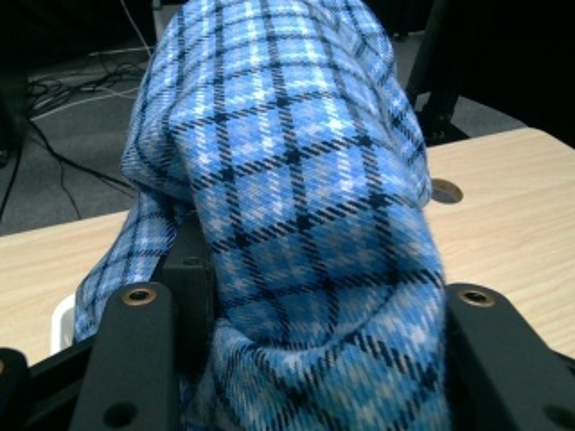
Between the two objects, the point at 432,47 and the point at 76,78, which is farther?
the point at 76,78

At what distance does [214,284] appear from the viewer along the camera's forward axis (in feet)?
0.260

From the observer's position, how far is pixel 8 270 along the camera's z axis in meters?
0.366

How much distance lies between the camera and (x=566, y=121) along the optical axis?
1169 mm

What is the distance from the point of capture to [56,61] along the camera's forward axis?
6.310ft

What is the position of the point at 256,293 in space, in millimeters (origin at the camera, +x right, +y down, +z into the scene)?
(-6, 15, 75)

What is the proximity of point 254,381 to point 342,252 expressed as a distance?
0.027 m

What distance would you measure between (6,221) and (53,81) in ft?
3.396

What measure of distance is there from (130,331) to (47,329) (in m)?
0.334

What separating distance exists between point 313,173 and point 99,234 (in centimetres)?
40.2

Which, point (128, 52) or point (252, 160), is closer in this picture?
point (252, 160)

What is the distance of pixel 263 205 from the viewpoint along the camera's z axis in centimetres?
7.1

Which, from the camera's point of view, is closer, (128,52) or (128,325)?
(128,325)

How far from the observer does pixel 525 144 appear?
611 mm

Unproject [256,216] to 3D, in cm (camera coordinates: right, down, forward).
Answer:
(-0.6, 0.0, 7.2)

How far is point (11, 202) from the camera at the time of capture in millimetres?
1316

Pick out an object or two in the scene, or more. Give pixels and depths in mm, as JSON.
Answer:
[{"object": "basket", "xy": [58, 322], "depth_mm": 259}, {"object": "bunched cloth", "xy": [293, 180], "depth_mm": 71}]

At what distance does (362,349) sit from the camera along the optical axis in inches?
2.53
